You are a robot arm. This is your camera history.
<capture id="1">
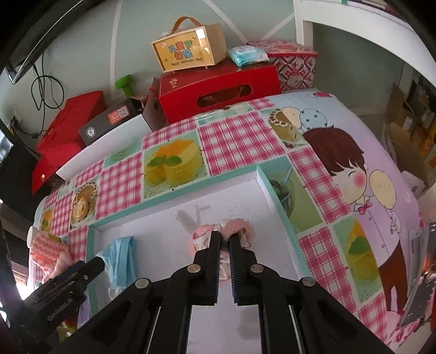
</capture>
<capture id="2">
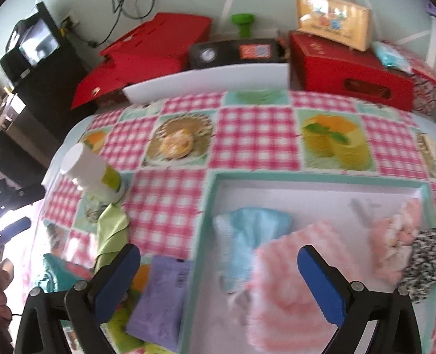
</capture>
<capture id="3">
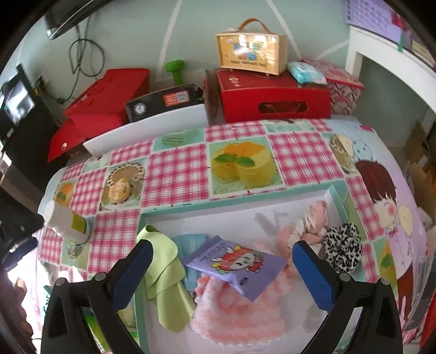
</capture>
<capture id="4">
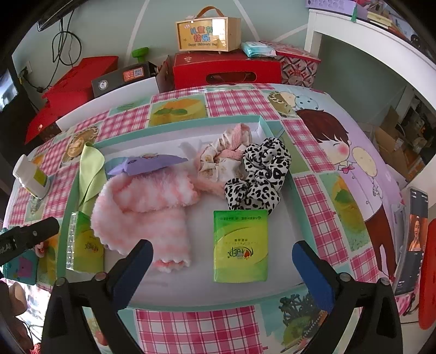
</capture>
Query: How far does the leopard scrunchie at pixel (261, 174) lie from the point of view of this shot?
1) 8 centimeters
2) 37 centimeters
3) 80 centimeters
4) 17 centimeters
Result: 4
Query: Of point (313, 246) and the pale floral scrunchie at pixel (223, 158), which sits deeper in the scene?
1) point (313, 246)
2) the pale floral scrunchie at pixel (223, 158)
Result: 2
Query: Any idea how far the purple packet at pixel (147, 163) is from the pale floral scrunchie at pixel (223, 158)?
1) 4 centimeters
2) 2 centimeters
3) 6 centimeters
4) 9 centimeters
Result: 4
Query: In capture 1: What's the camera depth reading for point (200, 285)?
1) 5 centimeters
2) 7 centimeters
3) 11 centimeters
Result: 2
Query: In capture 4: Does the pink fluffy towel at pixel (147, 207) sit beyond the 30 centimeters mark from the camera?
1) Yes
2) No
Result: 2
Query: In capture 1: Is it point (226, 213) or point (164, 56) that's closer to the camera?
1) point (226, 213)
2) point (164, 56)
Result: 1
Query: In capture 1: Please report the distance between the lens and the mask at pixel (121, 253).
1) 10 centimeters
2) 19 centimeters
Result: 2
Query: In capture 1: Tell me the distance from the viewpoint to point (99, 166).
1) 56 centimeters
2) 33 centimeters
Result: 2
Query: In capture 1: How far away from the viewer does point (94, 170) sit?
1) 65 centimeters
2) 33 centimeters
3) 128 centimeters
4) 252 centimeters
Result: 2
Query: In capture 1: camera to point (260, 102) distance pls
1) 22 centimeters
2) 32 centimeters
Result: 2
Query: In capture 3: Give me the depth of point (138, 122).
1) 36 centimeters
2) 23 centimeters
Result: 1
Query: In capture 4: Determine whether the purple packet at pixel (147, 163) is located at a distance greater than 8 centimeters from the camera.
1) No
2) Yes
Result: 2
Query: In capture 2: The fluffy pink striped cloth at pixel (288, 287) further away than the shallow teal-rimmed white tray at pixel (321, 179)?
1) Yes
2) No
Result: 2
